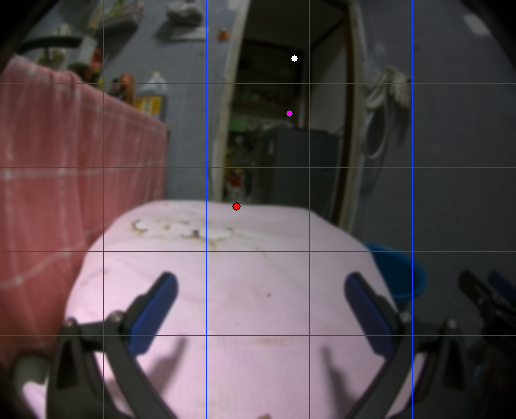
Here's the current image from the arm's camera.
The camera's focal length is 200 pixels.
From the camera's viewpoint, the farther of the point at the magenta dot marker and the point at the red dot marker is the point at the magenta dot marker.
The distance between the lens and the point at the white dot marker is 1.782 metres.
